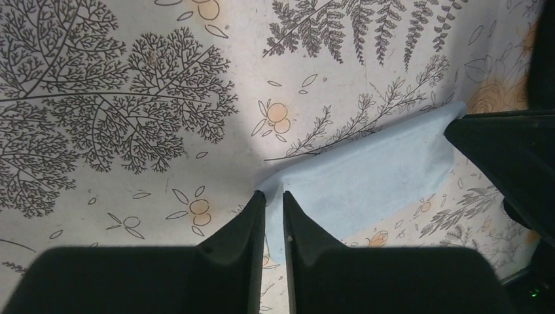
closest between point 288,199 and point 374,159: Point 288,199.
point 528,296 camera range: 0.34 m.
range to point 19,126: 0.10 m.
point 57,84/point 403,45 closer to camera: Point 57,84.
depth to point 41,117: 0.10 m.
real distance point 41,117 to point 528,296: 0.49 m.
